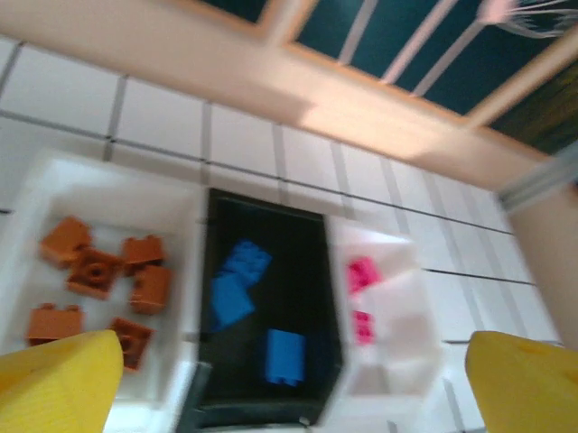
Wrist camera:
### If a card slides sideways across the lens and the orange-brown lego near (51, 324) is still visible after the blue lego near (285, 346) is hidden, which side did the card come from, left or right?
right

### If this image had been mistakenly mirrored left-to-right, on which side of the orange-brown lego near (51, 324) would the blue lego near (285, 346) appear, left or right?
left

